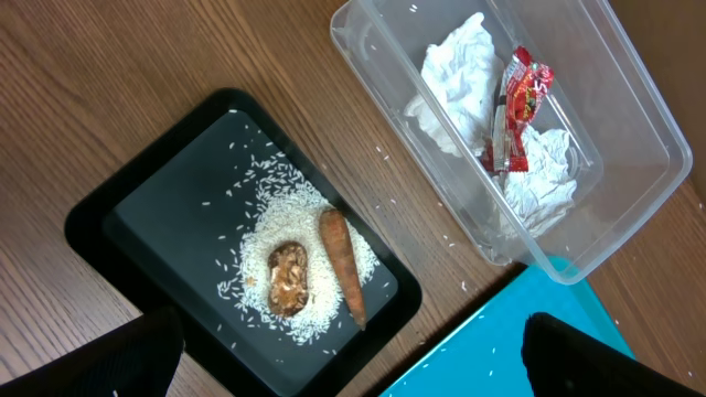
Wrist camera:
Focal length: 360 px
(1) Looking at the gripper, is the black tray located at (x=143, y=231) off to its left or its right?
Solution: Should be left.
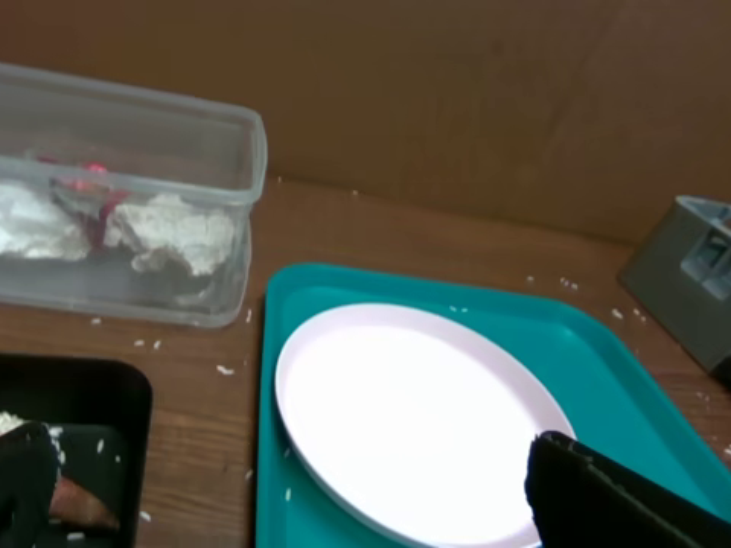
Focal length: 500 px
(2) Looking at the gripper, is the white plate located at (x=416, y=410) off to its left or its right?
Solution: Should be right.
